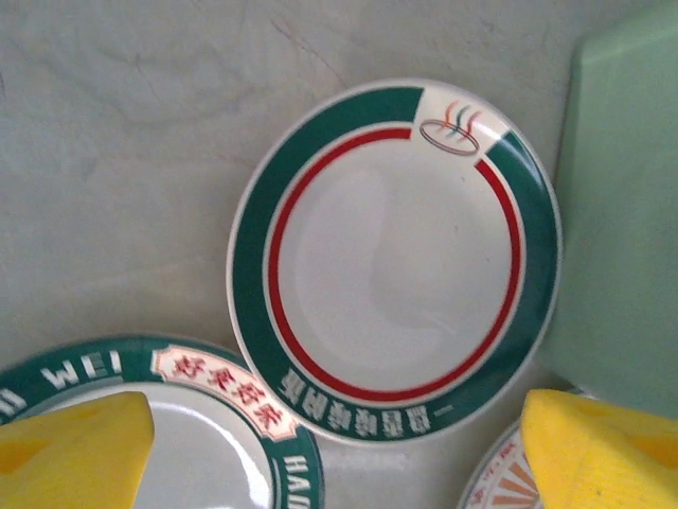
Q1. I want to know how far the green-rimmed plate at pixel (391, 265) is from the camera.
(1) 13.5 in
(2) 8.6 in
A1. 2

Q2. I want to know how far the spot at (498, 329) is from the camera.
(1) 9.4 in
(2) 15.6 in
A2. 1

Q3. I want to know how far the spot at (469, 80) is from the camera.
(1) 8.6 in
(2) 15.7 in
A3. 1

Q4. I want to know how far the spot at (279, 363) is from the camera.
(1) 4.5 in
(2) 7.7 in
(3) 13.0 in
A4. 2

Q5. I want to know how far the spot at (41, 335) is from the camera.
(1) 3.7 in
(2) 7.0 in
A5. 2

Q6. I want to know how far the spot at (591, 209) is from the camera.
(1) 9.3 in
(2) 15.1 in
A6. 1

